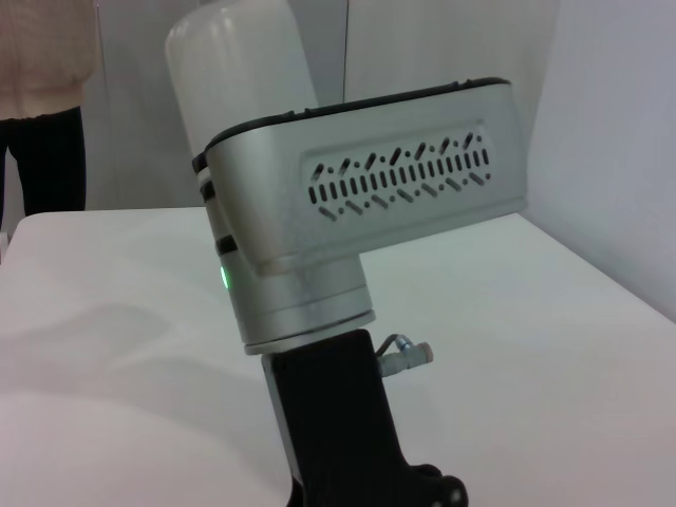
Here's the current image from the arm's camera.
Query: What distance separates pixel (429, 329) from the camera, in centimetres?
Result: about 55.5 centimetres
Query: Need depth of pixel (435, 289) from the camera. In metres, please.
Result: about 0.623 metres
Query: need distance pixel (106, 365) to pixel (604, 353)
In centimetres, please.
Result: about 40.1 centimetres
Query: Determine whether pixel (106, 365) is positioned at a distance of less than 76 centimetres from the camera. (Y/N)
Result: Y
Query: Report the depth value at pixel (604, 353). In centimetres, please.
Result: about 54.6 centimetres
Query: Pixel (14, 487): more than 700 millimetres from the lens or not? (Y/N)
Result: N
